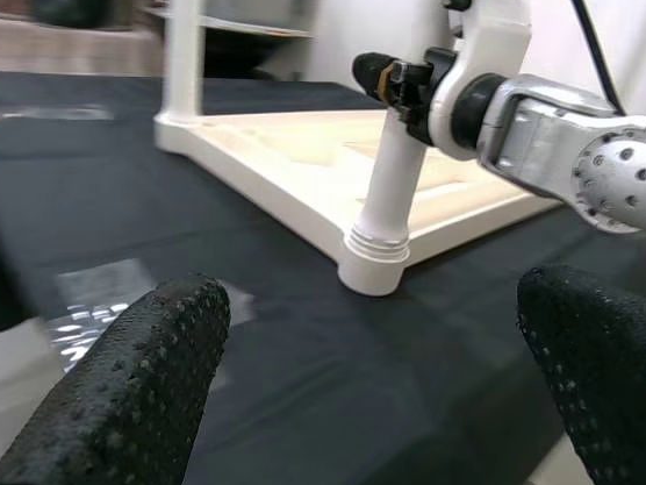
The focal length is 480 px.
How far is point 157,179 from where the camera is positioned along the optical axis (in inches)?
18.62

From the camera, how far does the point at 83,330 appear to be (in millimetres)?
272

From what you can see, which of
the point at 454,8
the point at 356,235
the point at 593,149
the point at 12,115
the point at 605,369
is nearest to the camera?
the point at 605,369

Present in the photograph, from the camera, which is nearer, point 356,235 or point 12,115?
point 356,235

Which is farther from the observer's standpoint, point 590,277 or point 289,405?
point 289,405

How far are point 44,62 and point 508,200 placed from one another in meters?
1.12

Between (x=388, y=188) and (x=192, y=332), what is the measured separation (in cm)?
26.6

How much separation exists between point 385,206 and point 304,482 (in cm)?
19.2

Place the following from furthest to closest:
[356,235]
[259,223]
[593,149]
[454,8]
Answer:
[259,223], [356,235], [454,8], [593,149]

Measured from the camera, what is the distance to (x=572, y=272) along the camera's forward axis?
0.298 feet

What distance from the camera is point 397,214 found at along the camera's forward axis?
1.119 feet

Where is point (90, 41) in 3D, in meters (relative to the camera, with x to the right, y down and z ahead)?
(-0.569, -0.492, 1.170)

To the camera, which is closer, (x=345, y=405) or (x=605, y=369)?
(x=605, y=369)

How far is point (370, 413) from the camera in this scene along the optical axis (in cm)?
25.4

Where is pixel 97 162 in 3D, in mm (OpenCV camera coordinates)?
(-228, -81, 482)

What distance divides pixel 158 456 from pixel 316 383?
8.16 inches

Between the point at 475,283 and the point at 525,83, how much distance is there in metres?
0.21

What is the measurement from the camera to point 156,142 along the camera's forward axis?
56.0 centimetres

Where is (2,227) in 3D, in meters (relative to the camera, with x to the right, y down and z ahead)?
(-0.234, -0.011, 0.351)

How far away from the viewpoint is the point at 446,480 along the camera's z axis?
0.756 feet

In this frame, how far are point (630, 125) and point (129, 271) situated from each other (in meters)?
0.31

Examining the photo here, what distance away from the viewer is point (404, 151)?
1.043 feet

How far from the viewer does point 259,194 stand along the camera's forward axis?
1.494 feet
